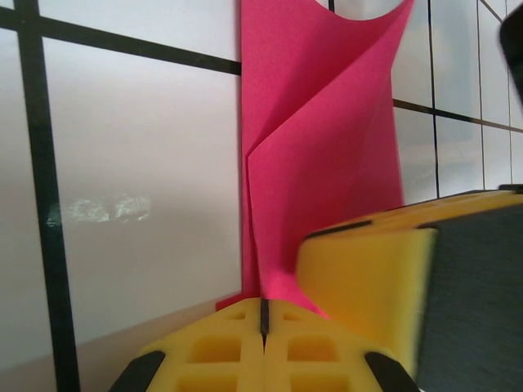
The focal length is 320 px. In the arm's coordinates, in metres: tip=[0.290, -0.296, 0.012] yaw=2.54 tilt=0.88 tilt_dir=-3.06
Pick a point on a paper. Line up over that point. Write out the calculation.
Paper: at (320, 138)
Where the gripper would land: (252, 311)
Error right in the image ≈ 0.029 m
Error up in the image ≈ 0.057 m
Image right, in the arm's axes = (cos(yaw), sin(yaw)) = (cos(2.54), sin(2.54)) = (-0.824, 0.566)
Image up, in the arm's axes = (-sin(yaw), cos(yaw)) = (-0.566, -0.824)
Move = error right × image right + error up × image up = 0.029 × (-0.824, 0.566) + 0.057 × (-0.566, -0.824) = (-0.056, -0.031) m
Target = tip + move = (0.290, -0.296) + (-0.056, -0.031) = (0.234, -0.327) m
Length of the move = √((-0.056)² + (-0.031)²) = 0.064 m
Lined up before moving (within 0.02 m)? 0.064 ≥ 0.02, so no
